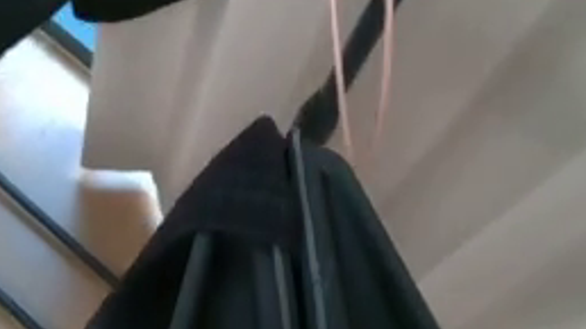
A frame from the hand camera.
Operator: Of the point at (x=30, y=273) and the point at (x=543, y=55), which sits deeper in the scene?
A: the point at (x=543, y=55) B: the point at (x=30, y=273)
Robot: B
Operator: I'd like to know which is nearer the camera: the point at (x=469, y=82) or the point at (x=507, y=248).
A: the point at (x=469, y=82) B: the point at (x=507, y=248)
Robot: A
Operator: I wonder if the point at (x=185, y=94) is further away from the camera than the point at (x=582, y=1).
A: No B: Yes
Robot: B
